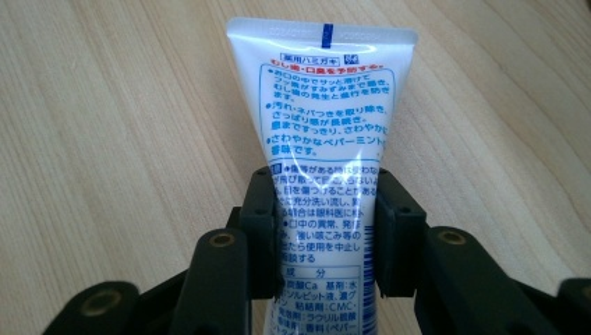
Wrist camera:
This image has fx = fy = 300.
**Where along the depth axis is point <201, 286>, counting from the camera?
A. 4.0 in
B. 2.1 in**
B

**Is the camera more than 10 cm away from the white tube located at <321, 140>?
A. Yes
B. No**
B

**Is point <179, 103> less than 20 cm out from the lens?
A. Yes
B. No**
A

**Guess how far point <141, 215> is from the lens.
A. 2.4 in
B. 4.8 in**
B

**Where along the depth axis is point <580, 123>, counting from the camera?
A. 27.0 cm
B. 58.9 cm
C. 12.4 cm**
C

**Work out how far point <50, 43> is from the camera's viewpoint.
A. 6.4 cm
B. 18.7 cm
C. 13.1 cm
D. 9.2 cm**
C

